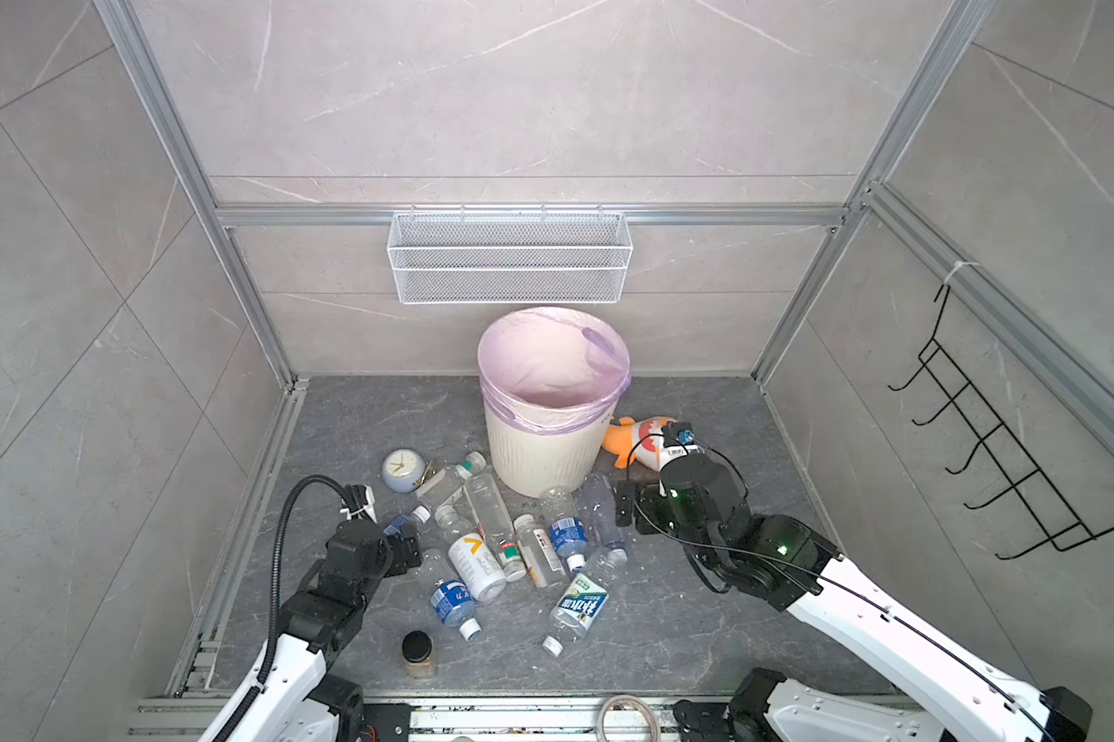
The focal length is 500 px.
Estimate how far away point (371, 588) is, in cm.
66.0
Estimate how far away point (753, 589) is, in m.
0.489
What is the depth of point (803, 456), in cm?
112.6
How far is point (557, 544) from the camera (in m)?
0.899
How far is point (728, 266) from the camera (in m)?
1.033
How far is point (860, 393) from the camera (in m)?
0.959
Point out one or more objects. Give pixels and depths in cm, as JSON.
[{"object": "black wire hook rack", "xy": [1037, 471], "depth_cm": 62.7}, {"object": "pink plastic bin liner", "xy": [544, 371], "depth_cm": 101.5}, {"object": "white wire mesh basket", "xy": [588, 267], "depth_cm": 89.3}, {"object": "tall clear green-cap bottle", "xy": [483, 493], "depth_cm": 101.0}, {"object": "small round white clock", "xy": [402, 467], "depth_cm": 101.0}, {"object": "cream ribbed waste bin", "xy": [527, 462], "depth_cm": 90.9}]
